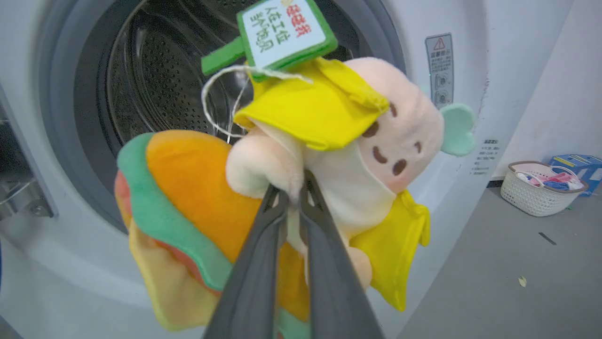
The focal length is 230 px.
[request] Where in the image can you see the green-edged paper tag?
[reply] column 287, row 30
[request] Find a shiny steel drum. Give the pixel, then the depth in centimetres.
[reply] column 154, row 80, 52cm
